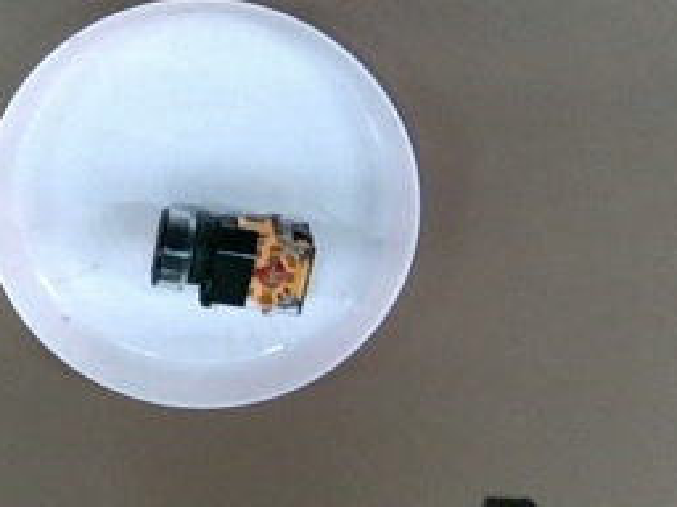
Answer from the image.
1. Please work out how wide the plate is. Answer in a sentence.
Width-wise, the plate comes in at 7.2 inches.
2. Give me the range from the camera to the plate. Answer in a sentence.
The distance from the camera to the plate is 17.3 inches.
